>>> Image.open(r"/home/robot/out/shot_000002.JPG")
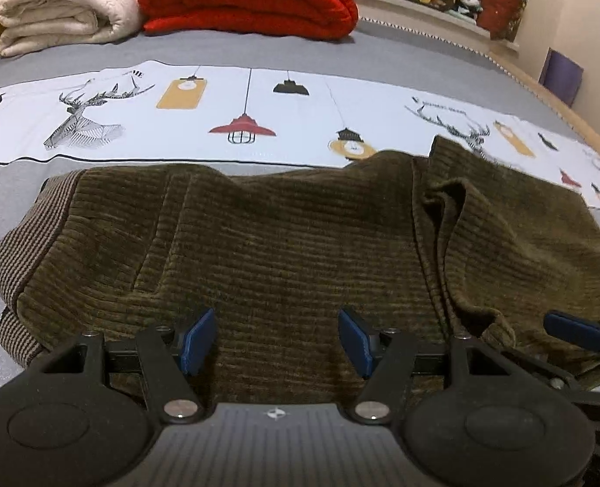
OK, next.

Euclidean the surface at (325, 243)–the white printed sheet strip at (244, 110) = 25.9 centimeters
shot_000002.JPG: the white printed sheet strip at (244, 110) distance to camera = 40.8 centimeters
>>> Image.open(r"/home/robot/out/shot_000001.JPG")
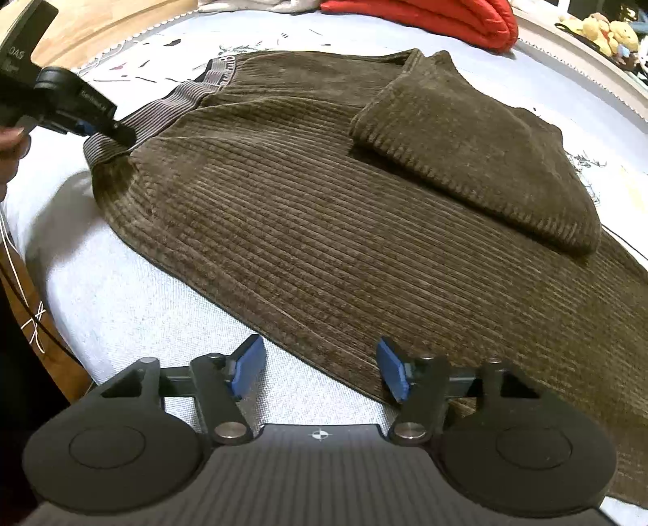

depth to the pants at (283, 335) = 17.1 centimeters
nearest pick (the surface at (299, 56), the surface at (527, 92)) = The surface at (299, 56)
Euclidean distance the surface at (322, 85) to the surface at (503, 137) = 21.9 centimeters
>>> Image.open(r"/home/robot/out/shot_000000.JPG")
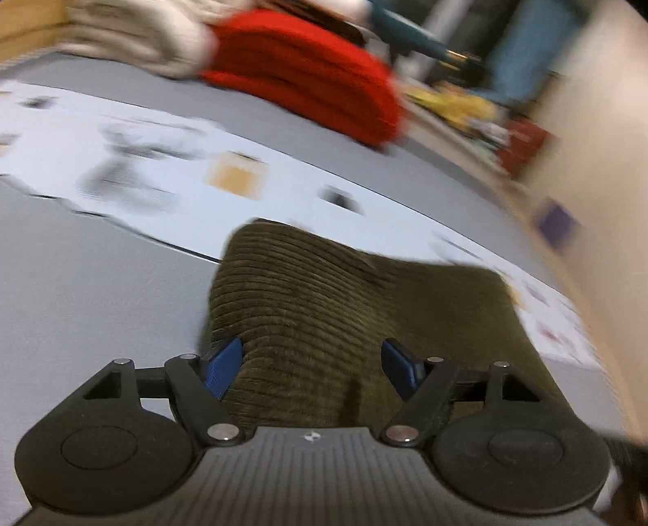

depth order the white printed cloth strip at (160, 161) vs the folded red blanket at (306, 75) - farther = The folded red blanket
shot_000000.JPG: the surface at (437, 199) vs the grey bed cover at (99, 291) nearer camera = The grey bed cover at (99, 291)
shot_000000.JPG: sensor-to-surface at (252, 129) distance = 54.7 centimeters
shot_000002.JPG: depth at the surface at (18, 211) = 23.3 centimeters
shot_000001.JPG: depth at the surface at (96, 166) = 22.4 centimeters
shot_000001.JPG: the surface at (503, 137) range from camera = 24.0 centimeters
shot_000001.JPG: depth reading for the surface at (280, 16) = 64.7 centimeters
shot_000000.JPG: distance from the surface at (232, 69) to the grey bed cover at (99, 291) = 69.6 centimeters
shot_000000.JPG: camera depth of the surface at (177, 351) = 19.7 centimeters
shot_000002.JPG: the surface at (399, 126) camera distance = 44.8 centimeters
